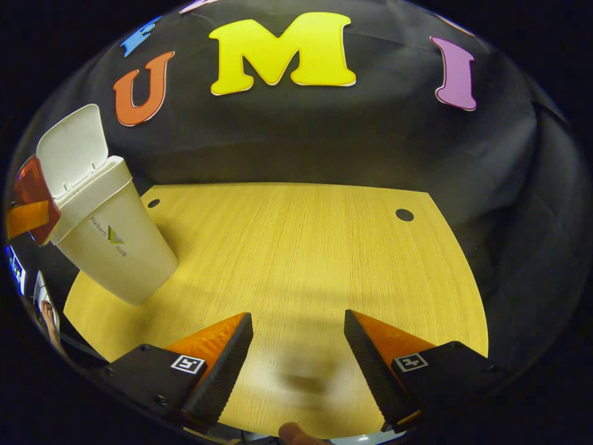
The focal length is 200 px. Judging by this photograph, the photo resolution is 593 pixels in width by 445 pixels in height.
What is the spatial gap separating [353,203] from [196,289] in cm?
45.9

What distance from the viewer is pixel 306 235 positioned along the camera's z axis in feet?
1.439

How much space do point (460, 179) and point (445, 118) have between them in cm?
23.9

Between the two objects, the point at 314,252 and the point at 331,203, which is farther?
the point at 331,203

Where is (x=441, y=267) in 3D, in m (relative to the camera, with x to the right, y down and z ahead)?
(0.320, 0.110, 0.338)

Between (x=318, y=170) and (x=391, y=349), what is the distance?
1.754 ft

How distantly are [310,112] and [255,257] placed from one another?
0.398 metres

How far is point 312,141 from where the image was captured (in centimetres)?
47.0

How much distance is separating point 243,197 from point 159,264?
0.331 m

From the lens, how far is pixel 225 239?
0.439m

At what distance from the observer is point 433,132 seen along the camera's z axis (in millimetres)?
374

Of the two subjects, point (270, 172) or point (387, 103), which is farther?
point (270, 172)

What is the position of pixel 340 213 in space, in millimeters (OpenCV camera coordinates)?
(111, -26, 495)

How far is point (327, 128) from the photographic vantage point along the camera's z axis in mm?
433

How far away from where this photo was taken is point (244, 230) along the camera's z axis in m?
0.460

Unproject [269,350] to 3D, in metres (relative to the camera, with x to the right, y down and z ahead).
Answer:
(-0.044, 0.226, 0.246)

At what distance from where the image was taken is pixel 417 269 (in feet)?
1.128

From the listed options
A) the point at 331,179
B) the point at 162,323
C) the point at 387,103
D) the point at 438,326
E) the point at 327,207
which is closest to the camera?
the point at 438,326

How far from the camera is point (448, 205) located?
0.547 metres

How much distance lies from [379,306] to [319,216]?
28.2 cm

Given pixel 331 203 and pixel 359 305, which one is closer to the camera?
pixel 359 305

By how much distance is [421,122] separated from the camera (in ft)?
1.186

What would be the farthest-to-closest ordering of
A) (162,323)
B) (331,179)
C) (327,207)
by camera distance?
(331,179), (327,207), (162,323)
